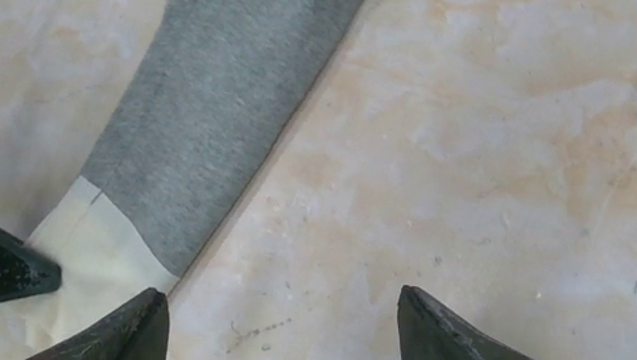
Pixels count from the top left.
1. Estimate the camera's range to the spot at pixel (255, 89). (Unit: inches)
10.2 in.
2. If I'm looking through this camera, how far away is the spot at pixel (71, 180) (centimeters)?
29.3 cm.
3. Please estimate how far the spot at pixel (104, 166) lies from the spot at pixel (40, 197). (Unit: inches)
2.1 in.
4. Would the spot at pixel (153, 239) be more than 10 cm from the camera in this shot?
Yep.
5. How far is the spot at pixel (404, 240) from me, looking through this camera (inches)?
8.7 in.
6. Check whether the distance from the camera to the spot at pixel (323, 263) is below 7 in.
Nope.
